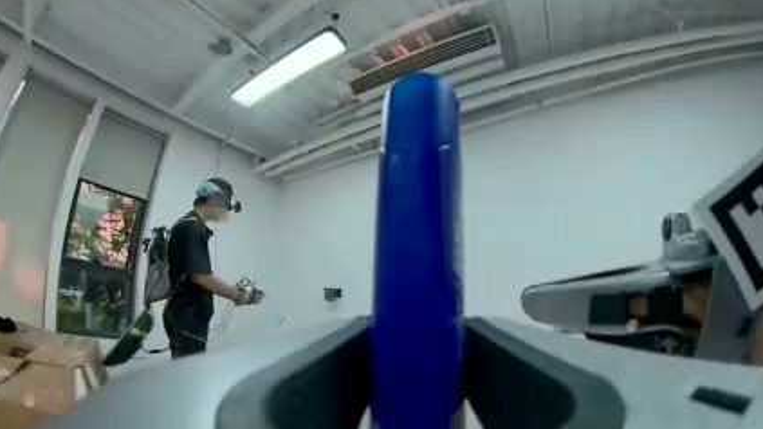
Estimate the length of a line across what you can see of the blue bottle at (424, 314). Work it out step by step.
Physical span ≈ 2.7 cm
Edges: (374, 313), (463, 315)
Apparent span = sqrt((463 - 374)^2 + (315 - 313)^2) = 89 px
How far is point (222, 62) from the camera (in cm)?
174.5
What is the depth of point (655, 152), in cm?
177.6
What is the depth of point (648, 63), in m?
1.838
